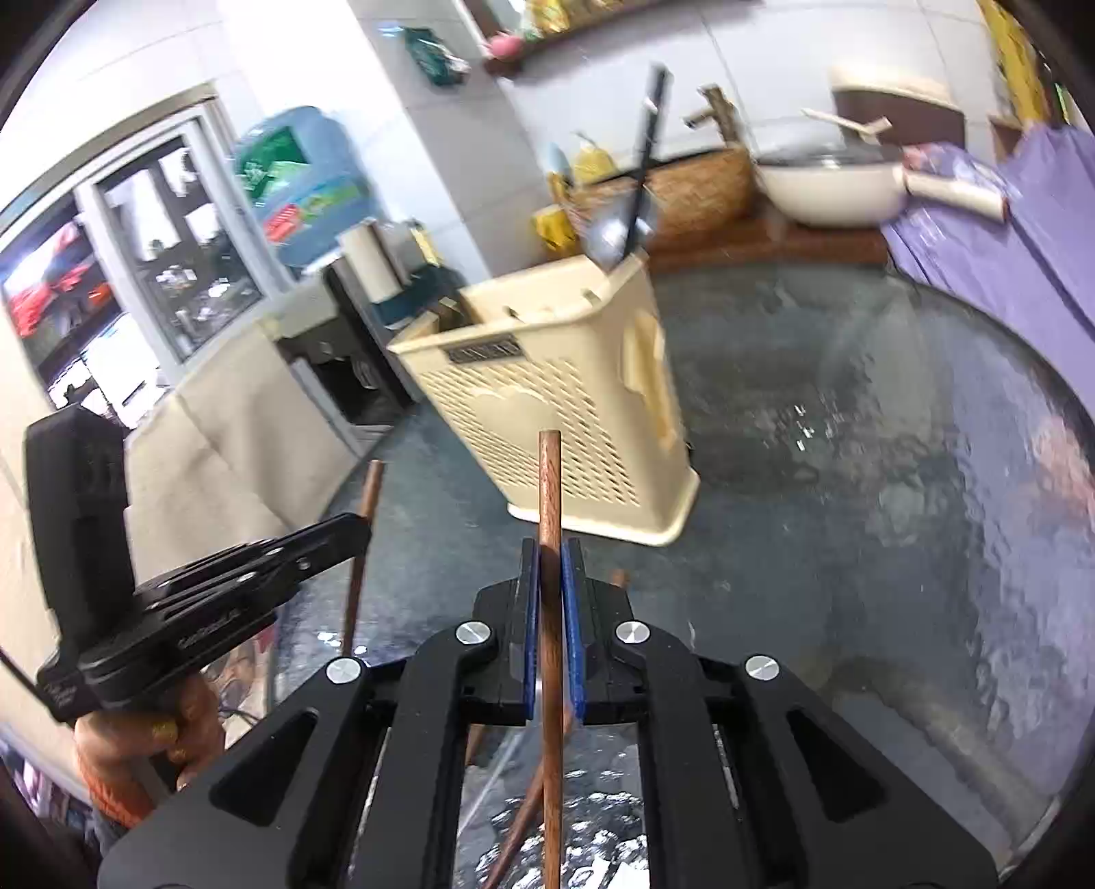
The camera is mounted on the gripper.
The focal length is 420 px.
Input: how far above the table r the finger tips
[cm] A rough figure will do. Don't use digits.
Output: Eleven centimetres.
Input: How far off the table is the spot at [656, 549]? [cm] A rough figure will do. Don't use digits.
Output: Zero centimetres.
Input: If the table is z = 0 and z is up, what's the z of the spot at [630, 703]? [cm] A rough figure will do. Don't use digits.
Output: Thirteen centimetres.
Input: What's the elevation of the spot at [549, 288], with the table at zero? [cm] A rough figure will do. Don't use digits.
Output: Fifteen centimetres.
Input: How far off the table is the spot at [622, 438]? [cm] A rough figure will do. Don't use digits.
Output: Nine centimetres.
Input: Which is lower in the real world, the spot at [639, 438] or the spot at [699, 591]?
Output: The spot at [699, 591].
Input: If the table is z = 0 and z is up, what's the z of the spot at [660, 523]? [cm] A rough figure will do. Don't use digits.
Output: Two centimetres.
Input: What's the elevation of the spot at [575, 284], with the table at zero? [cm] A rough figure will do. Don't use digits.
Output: Fourteen centimetres.
